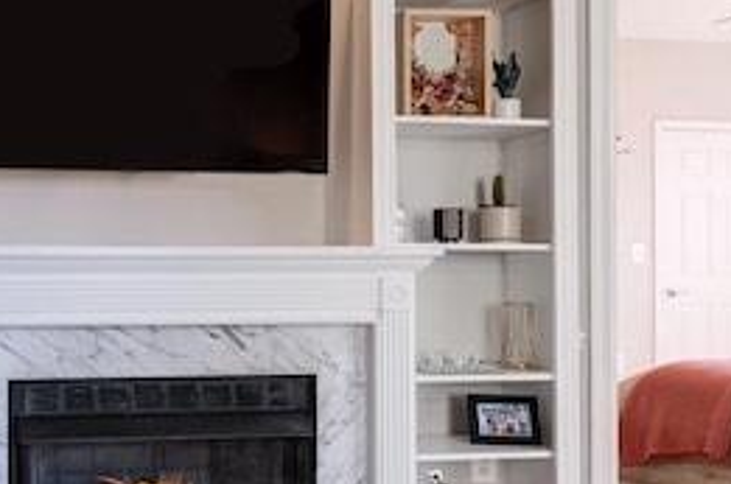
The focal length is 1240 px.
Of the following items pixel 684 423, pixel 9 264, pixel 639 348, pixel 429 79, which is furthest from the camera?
pixel 639 348

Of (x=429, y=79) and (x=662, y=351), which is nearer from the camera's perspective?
(x=429, y=79)

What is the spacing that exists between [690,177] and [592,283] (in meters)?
4.28

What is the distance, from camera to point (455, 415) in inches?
159

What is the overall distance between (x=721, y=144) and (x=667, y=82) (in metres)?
0.52

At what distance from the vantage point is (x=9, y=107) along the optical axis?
3.35 metres

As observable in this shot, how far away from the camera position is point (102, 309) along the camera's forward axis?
321cm

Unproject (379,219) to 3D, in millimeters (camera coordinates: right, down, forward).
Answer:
(37, -65, 3591)

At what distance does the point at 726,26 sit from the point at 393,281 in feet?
15.7

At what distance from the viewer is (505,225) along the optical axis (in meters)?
3.88

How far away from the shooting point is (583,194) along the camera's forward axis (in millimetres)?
3968

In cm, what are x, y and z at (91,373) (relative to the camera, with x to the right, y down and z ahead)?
(-72, 34, 323)

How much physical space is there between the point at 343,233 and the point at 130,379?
889 mm

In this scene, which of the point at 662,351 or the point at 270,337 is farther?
the point at 662,351

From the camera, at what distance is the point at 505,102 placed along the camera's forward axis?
3.84 m

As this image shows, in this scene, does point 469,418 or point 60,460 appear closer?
point 60,460

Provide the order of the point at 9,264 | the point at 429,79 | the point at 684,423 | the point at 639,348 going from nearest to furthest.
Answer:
the point at 9,264 < the point at 429,79 < the point at 684,423 < the point at 639,348

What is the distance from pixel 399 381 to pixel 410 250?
36 cm

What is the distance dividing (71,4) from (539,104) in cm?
148

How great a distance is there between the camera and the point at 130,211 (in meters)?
3.70

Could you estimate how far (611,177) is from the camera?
3.98 m

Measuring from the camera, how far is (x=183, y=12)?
11.5 feet

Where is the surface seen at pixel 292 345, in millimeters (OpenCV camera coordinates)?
(-200, 280, 3382)
